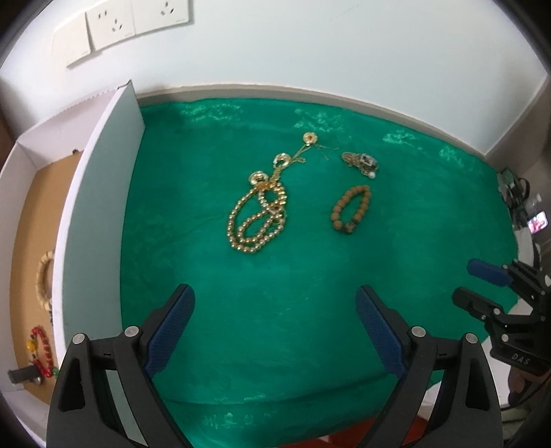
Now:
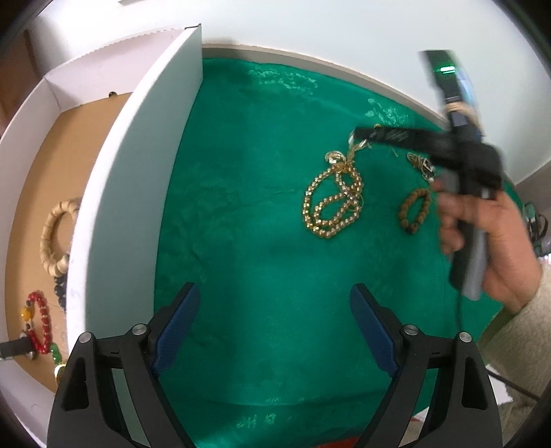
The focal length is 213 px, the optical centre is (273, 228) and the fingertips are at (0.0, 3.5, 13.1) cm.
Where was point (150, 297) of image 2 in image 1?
[119, 319]
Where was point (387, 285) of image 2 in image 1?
[322, 287]
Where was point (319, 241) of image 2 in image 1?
[245, 256]
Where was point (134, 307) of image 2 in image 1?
[105, 325]
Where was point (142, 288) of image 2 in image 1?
[112, 311]
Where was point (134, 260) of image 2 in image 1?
[100, 291]
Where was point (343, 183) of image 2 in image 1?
[265, 200]
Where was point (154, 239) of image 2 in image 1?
[116, 273]
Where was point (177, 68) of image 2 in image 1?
[116, 122]
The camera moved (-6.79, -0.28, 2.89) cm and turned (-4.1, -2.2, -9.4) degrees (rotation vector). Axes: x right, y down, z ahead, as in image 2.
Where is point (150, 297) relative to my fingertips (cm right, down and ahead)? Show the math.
In image 1: (119, 319)
Lens distortion: too large to triangulate
Estimated depth ≈ 14.7 cm
Right of the camera ≈ -10.0 cm
Down from the camera ≈ 5.7 cm
Offset = (right, down, depth) − fingertips = (-10.0, 5.7, 14.7) − (0.0, 3.5, 13.1) = (-10.0, 2.2, 1.6) cm
Would closing now pinch that exact spot? no
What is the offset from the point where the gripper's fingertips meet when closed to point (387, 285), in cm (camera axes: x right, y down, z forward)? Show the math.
In image 1: (322, 287)
Lens distortion: too large to triangulate
Estimated depth ≈ 19.6 cm
Right of the camera ≈ 12.1 cm
Down from the camera ≈ 6.0 cm
Offset = (right, down, depth) − fingertips = (12.1, 6.0, 19.6) − (0.0, 3.5, 13.1) = (12.1, 2.5, 6.5) cm
Would closing now pinch that exact spot? no
